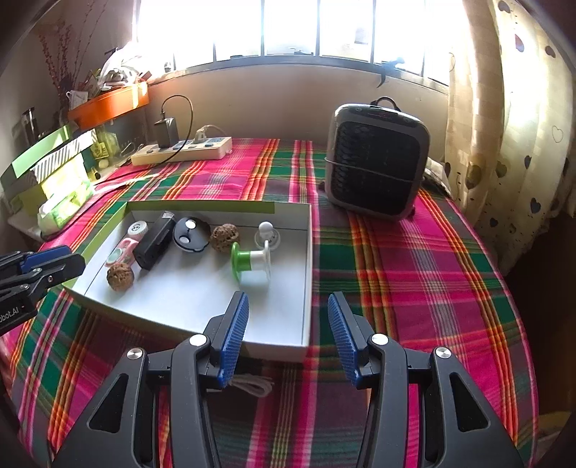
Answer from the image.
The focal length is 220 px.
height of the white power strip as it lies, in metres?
About 0.027 metres
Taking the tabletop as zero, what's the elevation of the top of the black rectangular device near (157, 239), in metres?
About 0.028 metres
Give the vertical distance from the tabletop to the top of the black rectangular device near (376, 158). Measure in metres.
About 0.128 metres
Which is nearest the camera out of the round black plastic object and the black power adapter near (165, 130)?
The round black plastic object
